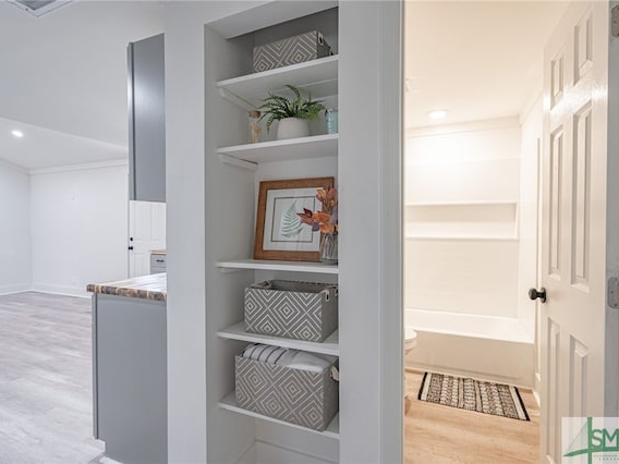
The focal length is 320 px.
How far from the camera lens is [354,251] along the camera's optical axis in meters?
1.14

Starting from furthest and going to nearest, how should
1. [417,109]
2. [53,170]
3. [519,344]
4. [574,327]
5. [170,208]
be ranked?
[53,170], [417,109], [519,344], [170,208], [574,327]

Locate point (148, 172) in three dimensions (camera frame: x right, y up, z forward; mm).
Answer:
(-793, 295, 1641)

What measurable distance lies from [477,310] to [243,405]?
2.64 metres

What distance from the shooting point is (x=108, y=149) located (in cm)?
503

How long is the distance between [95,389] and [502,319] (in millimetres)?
3251

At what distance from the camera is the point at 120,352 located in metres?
1.67

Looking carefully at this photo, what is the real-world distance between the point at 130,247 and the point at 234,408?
15.6 ft

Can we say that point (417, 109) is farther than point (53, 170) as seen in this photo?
No

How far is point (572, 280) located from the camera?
1153 millimetres

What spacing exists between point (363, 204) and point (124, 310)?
4.35 feet

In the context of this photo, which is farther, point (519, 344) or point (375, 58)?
point (519, 344)

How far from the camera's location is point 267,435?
5.66 feet

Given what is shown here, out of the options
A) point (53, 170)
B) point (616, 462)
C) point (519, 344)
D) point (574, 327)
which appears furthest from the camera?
point (53, 170)

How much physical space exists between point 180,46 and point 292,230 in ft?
3.06

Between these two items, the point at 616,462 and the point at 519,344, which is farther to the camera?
the point at 519,344

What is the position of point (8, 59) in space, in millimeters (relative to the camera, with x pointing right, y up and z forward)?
(-2126, 1223, 2392)

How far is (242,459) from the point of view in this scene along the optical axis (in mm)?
1643

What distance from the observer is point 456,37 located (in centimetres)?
177

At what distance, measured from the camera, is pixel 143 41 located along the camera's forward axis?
5.37 feet

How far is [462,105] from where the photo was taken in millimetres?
2763

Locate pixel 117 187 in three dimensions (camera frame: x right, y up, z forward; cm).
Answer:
(-316, 73, 548)

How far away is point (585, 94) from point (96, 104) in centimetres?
371
